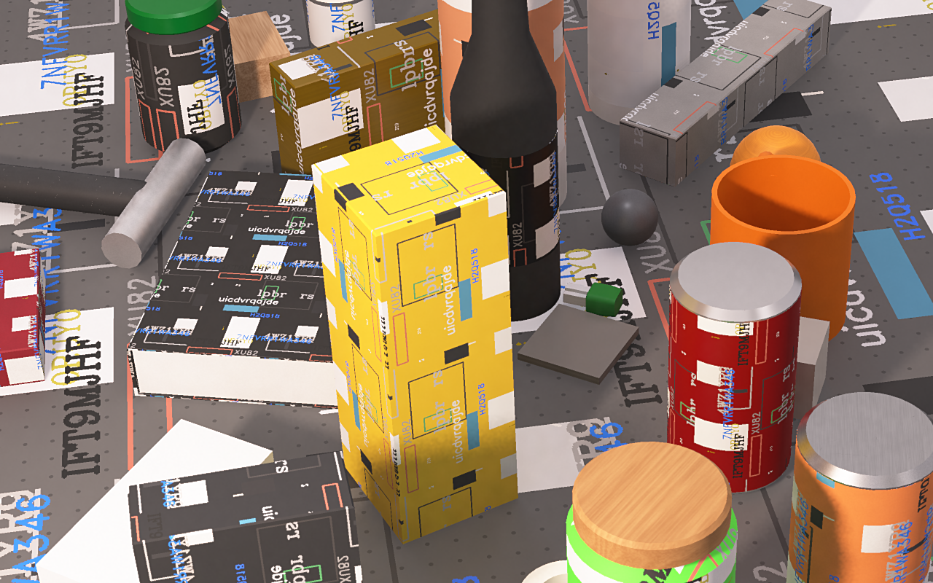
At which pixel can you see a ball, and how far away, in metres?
[630, 217], 1.225 metres

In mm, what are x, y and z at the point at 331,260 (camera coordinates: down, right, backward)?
(-15, -67, -999)

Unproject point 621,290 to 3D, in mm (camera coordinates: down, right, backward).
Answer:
(-1, 91, -1191)

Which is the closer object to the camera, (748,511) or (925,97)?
(748,511)

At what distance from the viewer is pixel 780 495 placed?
3.485 feet

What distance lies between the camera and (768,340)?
1.002 meters

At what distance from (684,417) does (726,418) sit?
0.081ft

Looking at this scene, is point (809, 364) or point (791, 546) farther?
point (809, 364)

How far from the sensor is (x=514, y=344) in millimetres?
1175

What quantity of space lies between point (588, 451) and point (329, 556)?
0.918ft

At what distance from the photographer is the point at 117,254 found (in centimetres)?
124.9

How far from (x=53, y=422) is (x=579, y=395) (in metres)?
0.297

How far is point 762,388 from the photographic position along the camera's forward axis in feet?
3.342

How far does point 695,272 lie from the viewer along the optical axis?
1.018 meters

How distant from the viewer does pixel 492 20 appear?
1.089 m

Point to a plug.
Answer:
(595, 298)

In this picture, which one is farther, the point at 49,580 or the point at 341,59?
the point at 341,59

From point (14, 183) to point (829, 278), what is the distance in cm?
52.4

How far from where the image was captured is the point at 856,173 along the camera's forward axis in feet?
4.271
